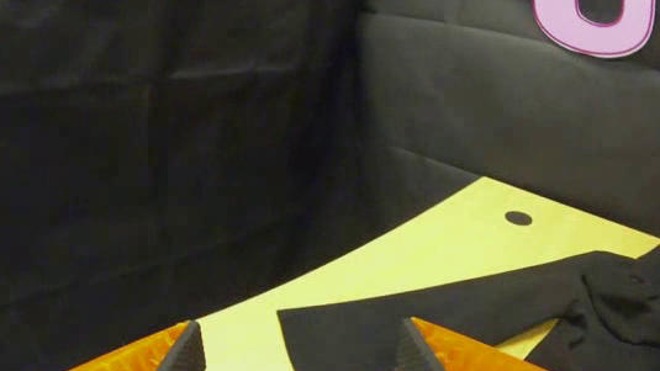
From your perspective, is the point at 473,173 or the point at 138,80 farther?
the point at 473,173

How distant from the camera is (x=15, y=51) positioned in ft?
1.082

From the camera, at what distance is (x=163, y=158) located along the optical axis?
1.871 feet

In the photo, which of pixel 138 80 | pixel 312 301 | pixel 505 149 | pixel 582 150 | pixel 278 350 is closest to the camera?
pixel 278 350

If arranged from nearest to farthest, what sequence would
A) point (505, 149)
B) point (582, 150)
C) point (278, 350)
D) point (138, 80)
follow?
point (278, 350), point (138, 80), point (582, 150), point (505, 149)

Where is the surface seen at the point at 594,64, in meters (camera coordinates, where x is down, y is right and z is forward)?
(-0.251, 0.533, 0.613)

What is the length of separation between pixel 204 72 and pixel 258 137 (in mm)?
194

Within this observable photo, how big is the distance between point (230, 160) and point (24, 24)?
0.442 meters

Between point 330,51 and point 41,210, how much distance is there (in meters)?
0.680

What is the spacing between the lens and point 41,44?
0.355 metres

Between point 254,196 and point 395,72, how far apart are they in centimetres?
50.0

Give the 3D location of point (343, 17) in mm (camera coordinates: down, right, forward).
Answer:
(-437, 36, 823)

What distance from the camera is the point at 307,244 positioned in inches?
38.62

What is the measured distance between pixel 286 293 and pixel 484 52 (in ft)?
2.311

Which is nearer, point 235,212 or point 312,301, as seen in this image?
point 312,301

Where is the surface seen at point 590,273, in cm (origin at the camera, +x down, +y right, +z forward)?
(15.1, 36.5, 45.0)

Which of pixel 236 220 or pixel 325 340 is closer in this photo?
pixel 325 340

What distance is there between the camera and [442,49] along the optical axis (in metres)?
0.838

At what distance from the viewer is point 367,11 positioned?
93.7 cm

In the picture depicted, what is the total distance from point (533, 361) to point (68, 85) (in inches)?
25.62

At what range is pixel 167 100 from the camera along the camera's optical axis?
540 mm

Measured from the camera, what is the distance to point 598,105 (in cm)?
63.4

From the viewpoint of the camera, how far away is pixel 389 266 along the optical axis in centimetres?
48.6
